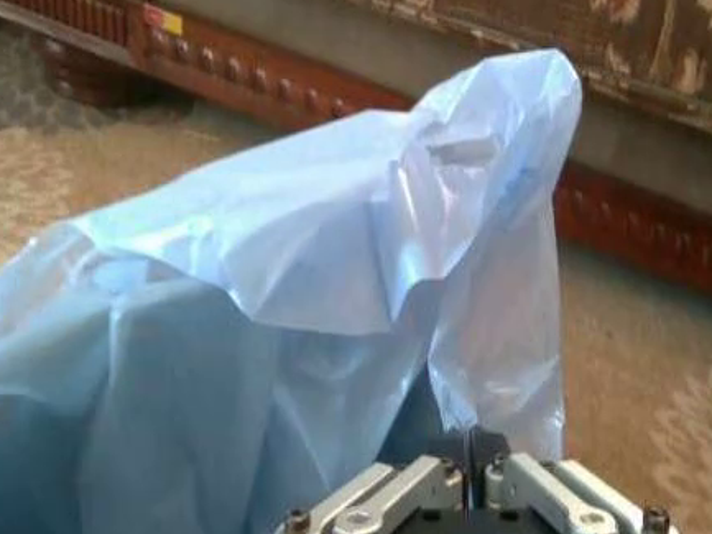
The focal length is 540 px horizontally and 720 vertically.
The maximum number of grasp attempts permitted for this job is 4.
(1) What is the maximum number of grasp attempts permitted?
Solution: 4 attempts
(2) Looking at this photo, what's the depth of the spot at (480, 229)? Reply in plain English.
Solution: The depth of the spot at (480, 229) is 216 mm.
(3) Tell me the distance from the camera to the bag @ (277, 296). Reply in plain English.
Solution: The camera depth at the bag @ (277, 296) is 205 mm.
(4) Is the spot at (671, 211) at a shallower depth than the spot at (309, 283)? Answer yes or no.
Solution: No.
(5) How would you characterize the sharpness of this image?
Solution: Somewhat soft and slightly blurry
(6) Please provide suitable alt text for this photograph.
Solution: A gripper at a crinkled light blue plastic bag above a patterned brown floor.
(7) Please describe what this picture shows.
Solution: A robotic gripper at the bottom edge is positioned at a translucent light blue plastic bag, with a patterned brown floor and reddish-brown carved furniture in the background.
